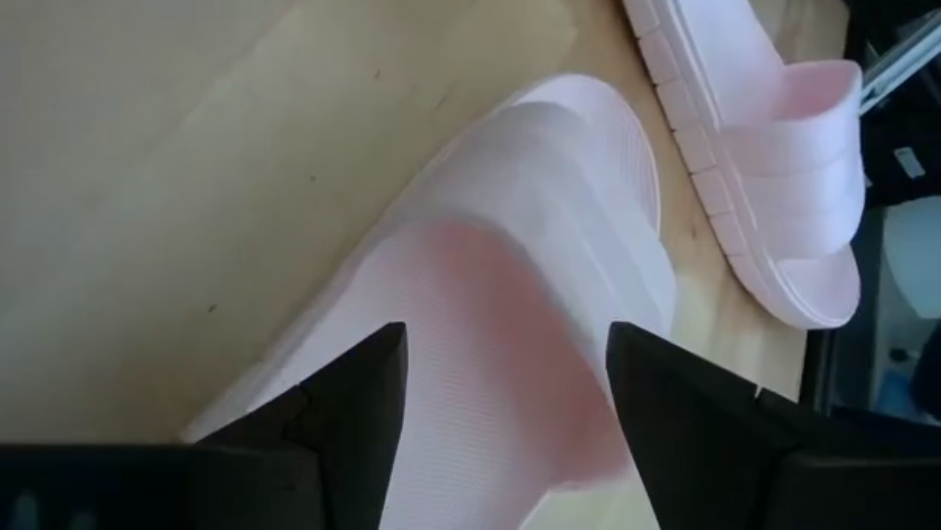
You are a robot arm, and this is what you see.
forward reach from the jaw tips to the pink slide located at [763, 112]: 15.9 centimetres.
finger alignment to the pink slide located at [763, 112]: Right: 14.4 centimetres / up: 3.8 centimetres.
